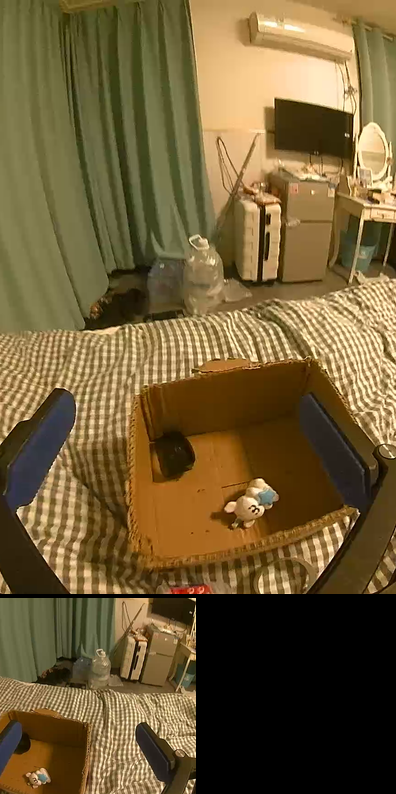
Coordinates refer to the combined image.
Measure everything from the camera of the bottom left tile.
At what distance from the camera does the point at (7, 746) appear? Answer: 8.1 centimeters
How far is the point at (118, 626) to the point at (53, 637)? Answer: 103.8 centimeters
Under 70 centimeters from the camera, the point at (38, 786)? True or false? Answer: True
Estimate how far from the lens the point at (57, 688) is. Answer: 70.3 centimeters
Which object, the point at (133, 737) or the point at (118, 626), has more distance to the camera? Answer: The point at (118, 626)
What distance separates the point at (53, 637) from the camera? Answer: 206.1 centimeters
